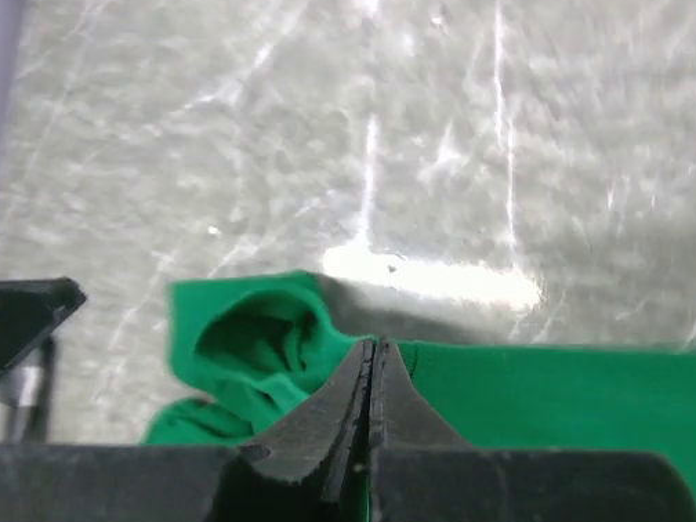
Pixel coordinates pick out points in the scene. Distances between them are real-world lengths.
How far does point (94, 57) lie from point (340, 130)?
0.315 metres

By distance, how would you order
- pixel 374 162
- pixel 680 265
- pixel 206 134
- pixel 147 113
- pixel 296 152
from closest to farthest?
pixel 680 265
pixel 374 162
pixel 296 152
pixel 206 134
pixel 147 113

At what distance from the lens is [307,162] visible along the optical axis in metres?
0.446

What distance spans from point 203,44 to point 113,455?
0.538 meters

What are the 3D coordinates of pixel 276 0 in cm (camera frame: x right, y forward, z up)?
(-6.0, 48.2, 22.4)

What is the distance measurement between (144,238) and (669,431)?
45.4 cm

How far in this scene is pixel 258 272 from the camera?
456 mm

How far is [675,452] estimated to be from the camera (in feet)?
0.920

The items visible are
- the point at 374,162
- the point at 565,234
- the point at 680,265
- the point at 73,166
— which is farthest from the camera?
the point at 73,166

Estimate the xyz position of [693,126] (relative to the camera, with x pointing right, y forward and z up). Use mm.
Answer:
(211, 315, 83)

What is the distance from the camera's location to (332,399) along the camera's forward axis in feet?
0.325

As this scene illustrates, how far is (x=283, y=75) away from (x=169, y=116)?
0.128 metres

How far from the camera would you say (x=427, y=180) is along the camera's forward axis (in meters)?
0.395

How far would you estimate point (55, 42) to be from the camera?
621 millimetres

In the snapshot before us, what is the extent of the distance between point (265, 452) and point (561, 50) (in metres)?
0.366

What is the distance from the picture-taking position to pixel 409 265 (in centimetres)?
39.3

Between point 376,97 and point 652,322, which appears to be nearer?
point 652,322

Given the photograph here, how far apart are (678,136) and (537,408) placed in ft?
0.617

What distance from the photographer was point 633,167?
32.9 centimetres

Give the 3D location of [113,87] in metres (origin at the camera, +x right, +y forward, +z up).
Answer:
(-0.232, 0.567, 0.172)

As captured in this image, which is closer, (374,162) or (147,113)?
(374,162)

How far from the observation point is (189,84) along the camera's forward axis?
0.518 metres

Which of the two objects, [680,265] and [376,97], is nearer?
[680,265]
